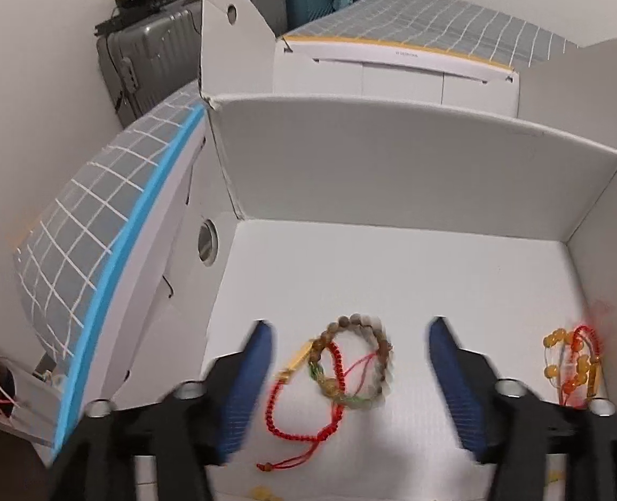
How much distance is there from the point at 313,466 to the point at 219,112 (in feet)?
0.776

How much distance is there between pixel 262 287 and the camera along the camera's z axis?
0.825ft

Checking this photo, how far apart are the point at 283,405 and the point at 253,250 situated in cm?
12.8

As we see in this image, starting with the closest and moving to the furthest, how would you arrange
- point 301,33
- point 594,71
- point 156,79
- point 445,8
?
1. point 594,71
2. point 156,79
3. point 301,33
4. point 445,8

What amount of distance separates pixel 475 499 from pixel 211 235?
26.3 centimetres

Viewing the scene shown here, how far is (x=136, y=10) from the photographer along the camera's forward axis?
19.20 inches

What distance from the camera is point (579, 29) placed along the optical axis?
613mm

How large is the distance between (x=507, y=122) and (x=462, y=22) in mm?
856

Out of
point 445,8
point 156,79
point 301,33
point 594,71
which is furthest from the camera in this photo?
point 445,8

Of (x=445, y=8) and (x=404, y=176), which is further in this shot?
(x=445, y=8)

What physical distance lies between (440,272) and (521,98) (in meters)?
0.313

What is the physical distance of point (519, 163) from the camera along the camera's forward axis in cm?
20.2

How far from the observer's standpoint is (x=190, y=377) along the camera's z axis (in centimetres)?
19.8

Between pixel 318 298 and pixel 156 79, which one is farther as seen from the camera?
pixel 156 79

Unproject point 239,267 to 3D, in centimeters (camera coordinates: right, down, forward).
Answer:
(-5.6, 1.4, 26.2)

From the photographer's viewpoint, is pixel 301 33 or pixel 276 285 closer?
pixel 276 285

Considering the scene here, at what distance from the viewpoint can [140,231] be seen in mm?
142

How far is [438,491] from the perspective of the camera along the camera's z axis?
0.154 metres

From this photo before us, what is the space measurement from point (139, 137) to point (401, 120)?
1.167ft

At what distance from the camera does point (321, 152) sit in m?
0.226

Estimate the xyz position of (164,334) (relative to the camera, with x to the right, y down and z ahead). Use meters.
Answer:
(-0.082, 0.046, 0.168)

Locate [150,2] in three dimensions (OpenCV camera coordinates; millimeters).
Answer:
(-368, -531, 500)

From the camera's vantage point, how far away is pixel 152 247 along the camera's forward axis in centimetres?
15.2
